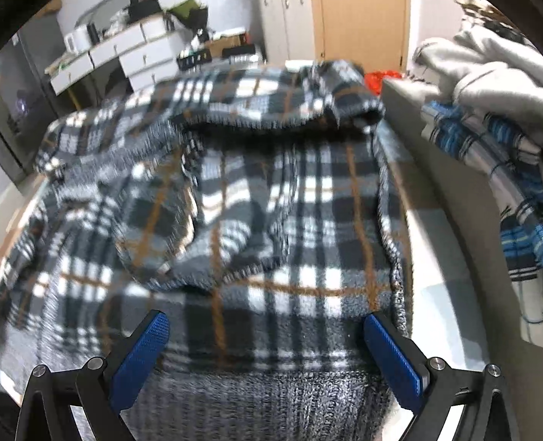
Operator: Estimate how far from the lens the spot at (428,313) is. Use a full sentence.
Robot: By my estimate, the spot at (428,313) is 4.4 inches from the camera.
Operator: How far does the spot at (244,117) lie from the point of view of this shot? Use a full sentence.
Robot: The spot at (244,117) lies at roughly 6.4 inches from the camera.
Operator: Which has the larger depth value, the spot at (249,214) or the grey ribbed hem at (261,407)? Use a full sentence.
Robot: In this photo, of the spot at (249,214) and the grey ribbed hem at (261,407), the more distant one is the spot at (249,214).
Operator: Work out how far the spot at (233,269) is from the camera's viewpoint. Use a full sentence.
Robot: The spot at (233,269) lies at roughly 4.4 inches from the camera.
